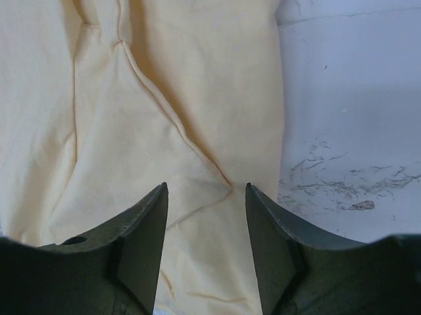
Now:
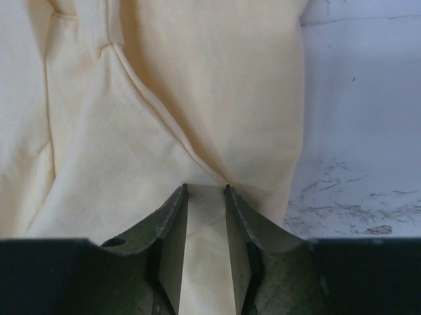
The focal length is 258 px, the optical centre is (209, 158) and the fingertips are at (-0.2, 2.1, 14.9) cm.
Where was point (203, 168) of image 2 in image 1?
[194, 150]
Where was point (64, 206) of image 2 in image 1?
[82, 187]
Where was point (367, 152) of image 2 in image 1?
[344, 131]
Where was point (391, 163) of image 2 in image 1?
[365, 141]
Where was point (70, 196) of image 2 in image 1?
[87, 176]
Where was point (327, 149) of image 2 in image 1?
[308, 130]
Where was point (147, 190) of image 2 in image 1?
[150, 170]
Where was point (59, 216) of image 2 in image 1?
[78, 197]
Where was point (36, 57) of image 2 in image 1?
[67, 59]
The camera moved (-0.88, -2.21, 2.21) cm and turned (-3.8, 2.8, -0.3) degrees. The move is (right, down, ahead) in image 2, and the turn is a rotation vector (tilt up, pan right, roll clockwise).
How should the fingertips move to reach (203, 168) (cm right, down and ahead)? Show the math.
Match in image 1: (194, 150)
Lens distortion: small
Corrected for the turn = (194, 150) rotated by (3.8, -2.8, 0.3) degrees = (181, 133)
Parallax in y = 133 - 168 = -35 px
Pixels from centre = 133 - 158 = -25 px
Depth = (focal length · move down - pixels from centre · move ahead) / parallax = (258 · (-2.21) - (-25) · 2.21) / (-35) = (-570.18 - (-55.25)) / (-35) = -514.93 / (-35) = 14.7 cm
Right of the camera = (x - centre x) · depth / focal length = (203 - 209) · 14.7 / 258 = -0.3 cm
Down from the camera = (y - centre y) · depth / focal length = (168 - 158) · 14.7 / 258 = 0.6 cm
From the fingertips = (right, down, depth) - fingertips = (-0.3, 0.6, 14.7) - (-0.2, 2.1, 14.9) = (-0.1, -1.5, -0.2) cm
Is that point where the fingertips would close? maybe
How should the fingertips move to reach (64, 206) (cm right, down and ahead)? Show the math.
Match in image 1: (82, 187)
Lens distortion: small
Corrected for the turn = (82, 187) rotated by (3.8, -2.8, 0.3) degrees = (67, 170)
Parallax in y = 170 - 206 = -36 px
Pixels from centre = 170 - 158 = 12 px
Depth = (focal length · move down - pixels from centre · move ahead) / parallax = (258 · (-2.21) - 12 · 2.21) / (-36) = (-570.18 - 26.52) / (-36) = -596.7 / (-36) = 16.6 cm
Right of the camera = (x - centre x) · depth / focal length = (64 - 209) · 16.6 / 258 = -9.3 cm
Down from the camera = (y - centre y) · depth / focal length = (206 - 158) · 16.6 / 258 = 3.1 cm
From the fingertips = (right, down, depth) - fingertips = (-9.3, 3.1, 16.6) - (-0.2, 2.1, 14.9) = (-9.1, 1.0, 1.7) cm
Is that point where the fingertips would close? no
